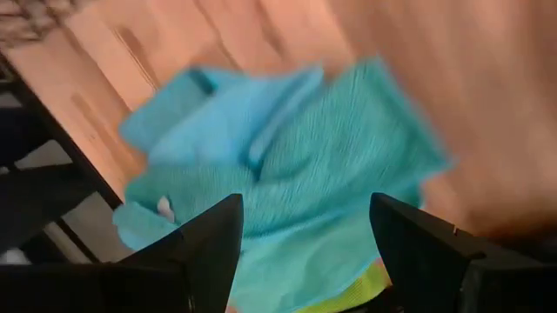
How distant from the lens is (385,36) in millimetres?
219

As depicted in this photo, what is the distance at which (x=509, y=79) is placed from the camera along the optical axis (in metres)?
0.210

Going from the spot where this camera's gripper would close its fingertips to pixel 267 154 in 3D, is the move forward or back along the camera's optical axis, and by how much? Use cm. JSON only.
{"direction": "forward", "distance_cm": 9.6}

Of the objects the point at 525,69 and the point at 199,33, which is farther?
the point at 199,33

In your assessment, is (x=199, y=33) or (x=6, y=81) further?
(x=6, y=81)

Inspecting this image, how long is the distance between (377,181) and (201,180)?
0.439 feet

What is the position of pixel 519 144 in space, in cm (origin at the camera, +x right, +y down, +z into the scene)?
(18.9, -0.9, 22.4)

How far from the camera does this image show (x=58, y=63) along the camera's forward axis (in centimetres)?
29.4

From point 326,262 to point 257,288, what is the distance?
6.3 cm

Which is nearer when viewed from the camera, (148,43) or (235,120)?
(235,120)

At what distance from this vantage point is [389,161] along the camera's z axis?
0.659ft

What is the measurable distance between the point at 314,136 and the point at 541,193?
0.201m

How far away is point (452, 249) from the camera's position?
0.063m

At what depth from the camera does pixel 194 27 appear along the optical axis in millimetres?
249

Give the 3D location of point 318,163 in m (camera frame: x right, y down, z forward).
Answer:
(0.024, 0.005, 0.198)

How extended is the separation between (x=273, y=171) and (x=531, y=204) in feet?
0.729

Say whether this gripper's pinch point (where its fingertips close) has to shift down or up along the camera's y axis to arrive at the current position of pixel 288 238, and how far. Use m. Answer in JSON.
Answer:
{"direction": "down", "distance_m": 0.044}

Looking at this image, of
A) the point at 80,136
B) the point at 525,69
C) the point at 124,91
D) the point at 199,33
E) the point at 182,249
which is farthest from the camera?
the point at 80,136

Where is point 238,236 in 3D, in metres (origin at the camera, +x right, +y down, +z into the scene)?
(-0.015, 0.028, 0.097)

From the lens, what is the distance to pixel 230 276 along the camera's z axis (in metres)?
0.088

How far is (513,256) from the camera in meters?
0.062

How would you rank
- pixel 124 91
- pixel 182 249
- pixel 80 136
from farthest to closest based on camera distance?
pixel 80 136, pixel 124 91, pixel 182 249

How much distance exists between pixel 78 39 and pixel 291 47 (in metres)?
0.218

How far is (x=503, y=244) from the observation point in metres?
0.253

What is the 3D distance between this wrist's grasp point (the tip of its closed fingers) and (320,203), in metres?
0.096

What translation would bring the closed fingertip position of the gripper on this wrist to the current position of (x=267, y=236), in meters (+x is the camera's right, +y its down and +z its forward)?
(-0.022, 0.040, 0.096)

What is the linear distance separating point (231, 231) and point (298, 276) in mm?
169
